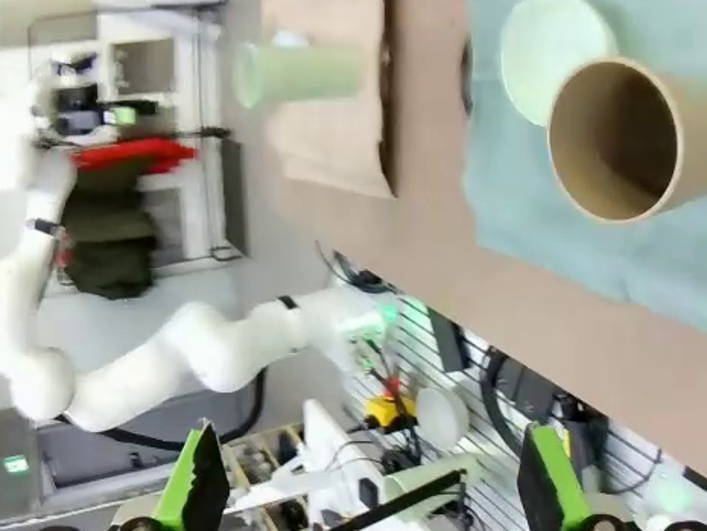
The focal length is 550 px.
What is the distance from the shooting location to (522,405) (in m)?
0.771

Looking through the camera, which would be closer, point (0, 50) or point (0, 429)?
point (0, 50)

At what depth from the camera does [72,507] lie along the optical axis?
126.32 inches

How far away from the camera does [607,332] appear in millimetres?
469

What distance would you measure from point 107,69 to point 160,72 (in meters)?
0.390

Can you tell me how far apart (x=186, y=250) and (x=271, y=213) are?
1048mm

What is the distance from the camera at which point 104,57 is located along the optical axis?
10.921ft

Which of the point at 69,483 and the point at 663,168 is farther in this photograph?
the point at 69,483

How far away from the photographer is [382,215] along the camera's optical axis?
775 millimetres

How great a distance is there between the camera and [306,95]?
706 millimetres

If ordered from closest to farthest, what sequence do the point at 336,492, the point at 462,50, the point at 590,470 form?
the point at 462,50 → the point at 590,470 → the point at 336,492

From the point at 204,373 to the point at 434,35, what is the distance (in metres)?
0.667

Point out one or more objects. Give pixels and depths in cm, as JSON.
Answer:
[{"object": "brown cup", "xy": [639, 140], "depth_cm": 33.2}, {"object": "mint bowl", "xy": [551, 50], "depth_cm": 40.8}]

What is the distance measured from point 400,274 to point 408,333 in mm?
298

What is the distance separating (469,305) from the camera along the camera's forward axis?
0.644 meters

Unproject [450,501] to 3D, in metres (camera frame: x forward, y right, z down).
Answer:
(0.885, 0.167, 0.407)

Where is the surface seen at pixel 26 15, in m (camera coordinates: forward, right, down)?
(2.903, -2.132, -1.639)

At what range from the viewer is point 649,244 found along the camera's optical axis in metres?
0.399
